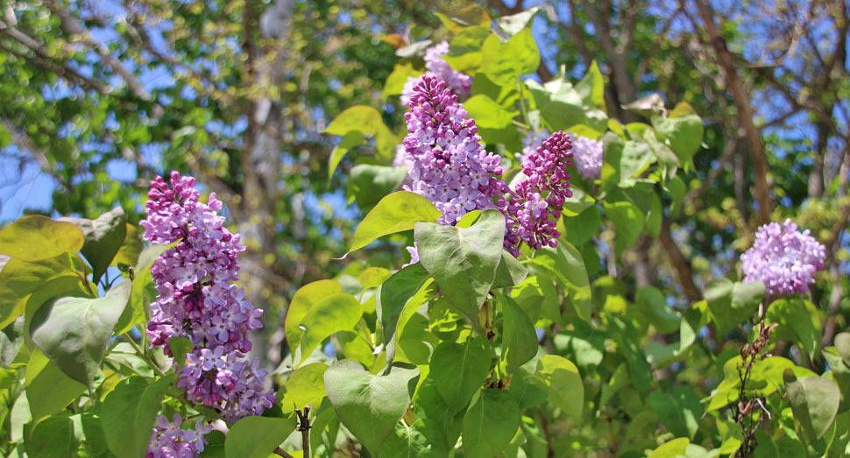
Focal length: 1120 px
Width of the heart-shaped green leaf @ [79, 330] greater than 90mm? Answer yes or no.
no
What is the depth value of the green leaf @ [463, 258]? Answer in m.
0.691
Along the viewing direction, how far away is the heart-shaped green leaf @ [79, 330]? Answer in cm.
71.7
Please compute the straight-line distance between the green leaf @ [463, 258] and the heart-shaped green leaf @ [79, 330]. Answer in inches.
9.9
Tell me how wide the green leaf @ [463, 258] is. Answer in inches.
2.3
